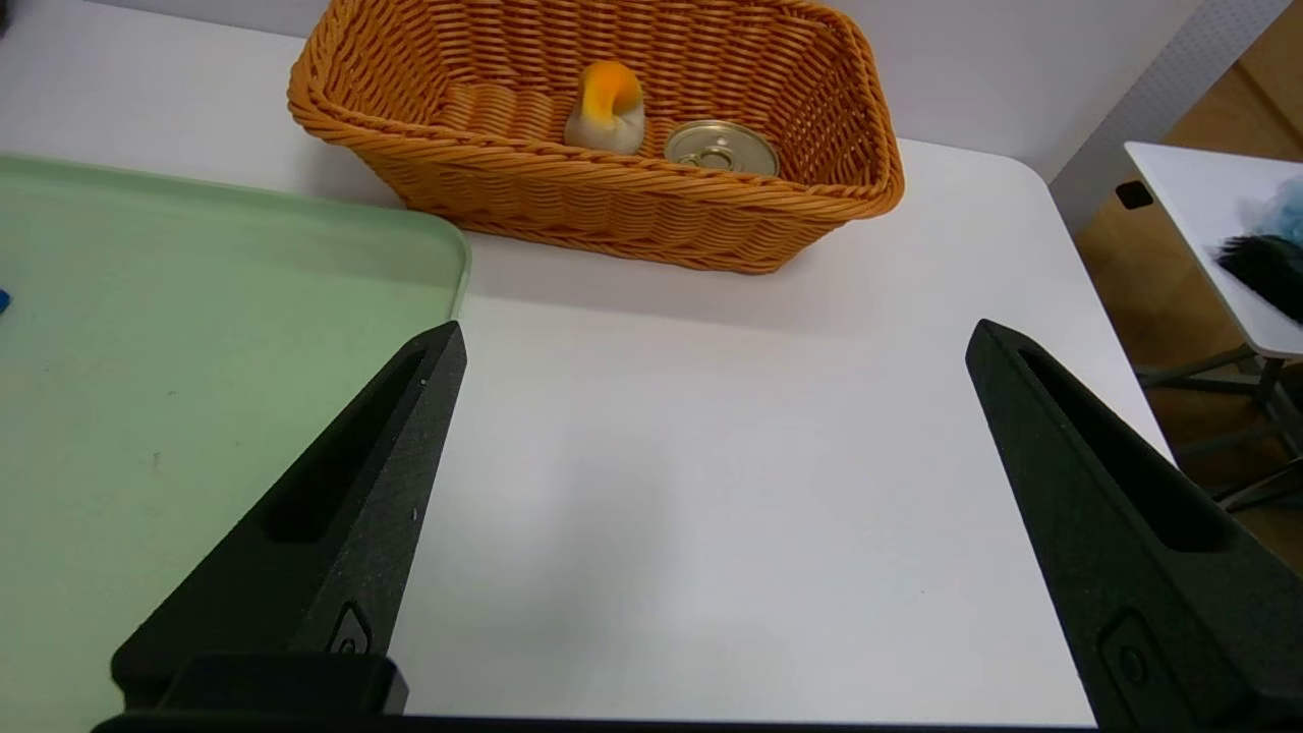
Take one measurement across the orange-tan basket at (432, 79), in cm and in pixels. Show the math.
True size ≈ 28.0 cm
Opposite edges: (318, 136), (894, 136)
Apparent size = 894 - 318 = 576 px
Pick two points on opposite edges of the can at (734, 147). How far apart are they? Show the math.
True size ≈ 6.3 cm
Opposite edges: (669, 137), (774, 153)
Apparent size = sqrt((774 - 669)^2 + (153 - 137)^2) = 106 px
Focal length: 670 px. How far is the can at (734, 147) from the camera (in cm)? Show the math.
Depth = focal length * true size / apparent size = 670 * 6.3 / 106 = 39.8 cm
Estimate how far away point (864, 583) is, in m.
0.296
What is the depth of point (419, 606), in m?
0.258
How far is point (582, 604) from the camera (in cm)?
26.9
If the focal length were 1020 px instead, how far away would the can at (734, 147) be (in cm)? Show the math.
Depth = focal length * true size / apparent size = 1020 * 6.3 / 106 = 60.6 cm
